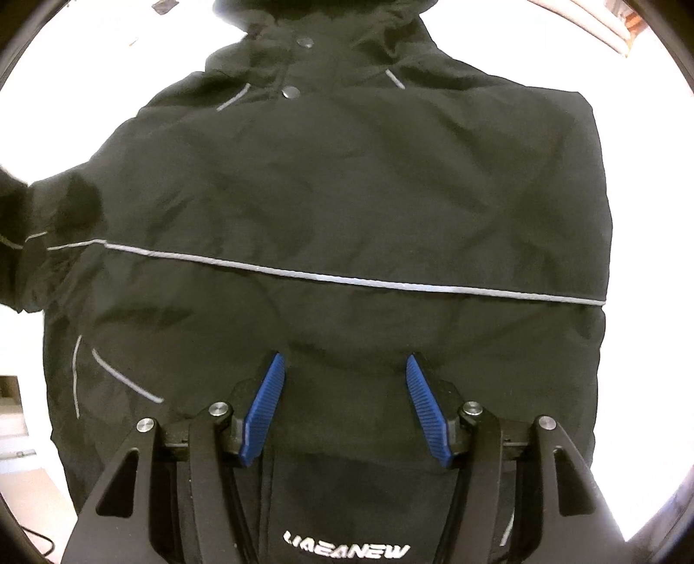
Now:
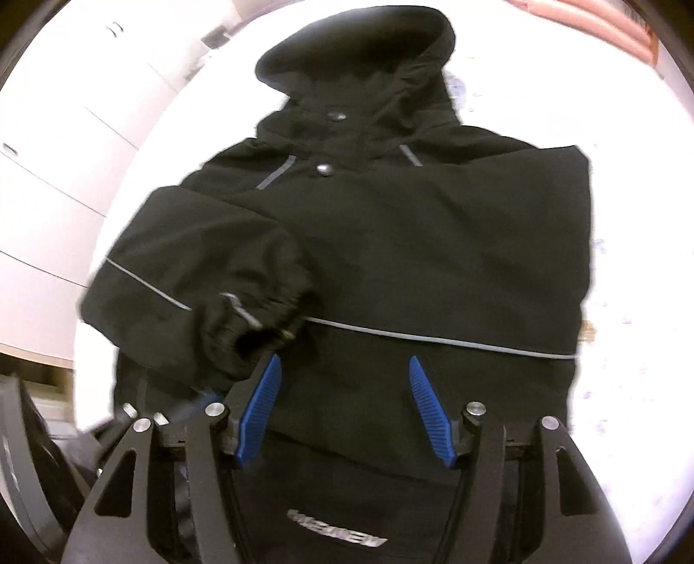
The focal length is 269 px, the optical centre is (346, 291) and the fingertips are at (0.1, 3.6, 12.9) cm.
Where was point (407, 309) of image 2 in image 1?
[409, 252]
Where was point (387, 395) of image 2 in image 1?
[393, 369]
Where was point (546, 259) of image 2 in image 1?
[567, 195]
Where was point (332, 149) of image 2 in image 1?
[300, 72]
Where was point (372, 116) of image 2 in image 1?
[349, 42]
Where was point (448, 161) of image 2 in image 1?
[444, 88]
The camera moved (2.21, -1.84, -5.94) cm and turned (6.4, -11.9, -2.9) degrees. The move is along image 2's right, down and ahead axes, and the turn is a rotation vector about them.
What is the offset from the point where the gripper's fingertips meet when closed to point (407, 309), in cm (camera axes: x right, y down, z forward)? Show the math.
In image 1: (409, 252)
Lens distortion: small
Corrected for the turn = (409, 252) rotated by (-6.4, 11.9, 2.9) degrees = (472, 286)
Shift in x = 472 − 407 = 65 px
Pixels from centre = 472 − 346 = 126 px
Depth = (focal length × move right − pixels from centre × move ahead) ÷ shift = (269 × 2.21 − 126 × (-5.94)) ÷ 65 = (594.49 − (-748.44)) ÷ 65 = 1342.93 ÷ 65 = 20.7 cm
Right of the camera ≈ 4.8 cm
Down from the camera ≈ 1.5 cm
From the fingertips = (right, down, depth) − fingertips = (4.8, 1.5, 20.7) − (0.1, 3.6, 12.9) = (4.7, -2.1, 7.8) cm
If I closed now, would that point be between the fingertips? no
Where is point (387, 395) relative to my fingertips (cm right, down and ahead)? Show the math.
In image 1: (393, 369)
Lens distortion: small
Corrected for the turn = (393, 369) rotated by (-6.4, 11.9, 2.9) degrees = (452, 413)
Shift in x = 452 − 387 = 65 px
Pixels from centre = 452 − 346 = 106 px
Depth = (focal length × move right − pixels from centre × move ahead) ÷ shift = (269 × 2.21 − 106 × (-5.94)) ÷ 65 = (594.49 − (-629.64)) ÷ 65 = 1224.13 ÷ 65 = 18.8 cm
Right of the camera ≈ 3.1 cm
Down from the camera ≈ 7.8 cm
From the fingertips = (right, down, depth) − fingertips = (3.1, 7.8, 18.8) − (0.1, 3.6, 12.9) = (3.0, 4.2, 5.9) cm
If I closed now, would that point be between the fingertips? no
